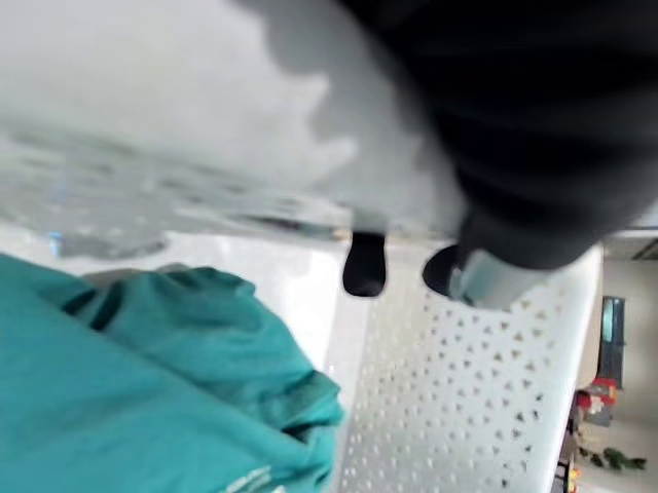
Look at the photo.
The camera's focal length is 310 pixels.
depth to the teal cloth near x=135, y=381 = 11.1 cm.
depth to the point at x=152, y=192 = 7.6 cm.
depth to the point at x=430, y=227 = 7.4 cm.
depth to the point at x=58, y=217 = 10.4 cm.
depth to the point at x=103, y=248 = 13.3 cm.
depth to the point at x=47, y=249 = 11.9 cm.
